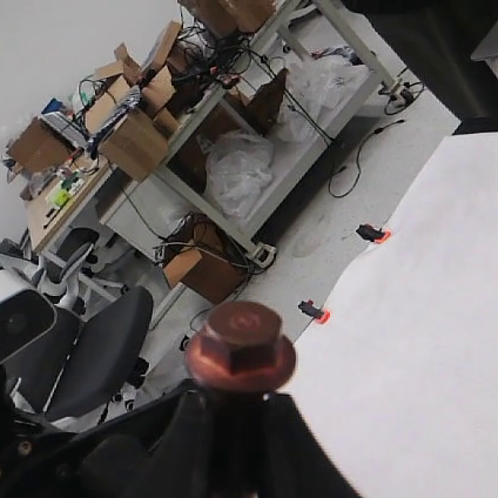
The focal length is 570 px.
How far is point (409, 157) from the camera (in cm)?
238.8
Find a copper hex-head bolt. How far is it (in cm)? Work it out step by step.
Position in the image: (241, 352)
Opposite edges: (188, 347), (293, 347)
Apparent size = 293 − 188 = 105 px
Physical size ≈ 1.8 cm
Depth = focal length × physical size / apparent size = 570 × 1.8 / 105 = 9.8 cm
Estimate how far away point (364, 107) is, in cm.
299.8
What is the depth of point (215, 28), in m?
2.44
